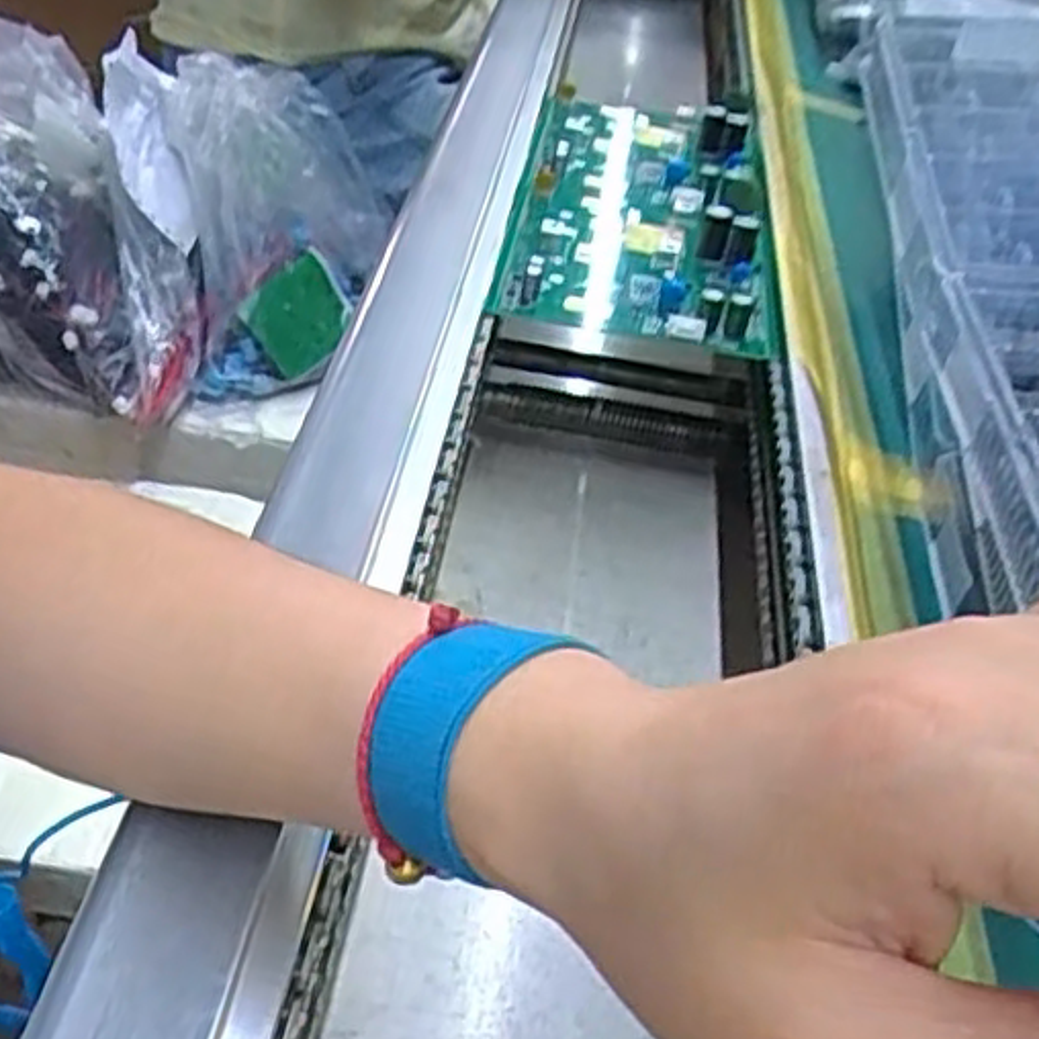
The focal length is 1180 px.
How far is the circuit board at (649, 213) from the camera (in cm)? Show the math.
Edges: (490, 299), (773, 297)
Physical span ≈ 14.0 cm
Apparent span = √((773 − 490)² + (299 − 297)²) = 283 px
Depth = focal length × physical span / apparent span = 1180 × 14.0 / 283 = 58.4 cm
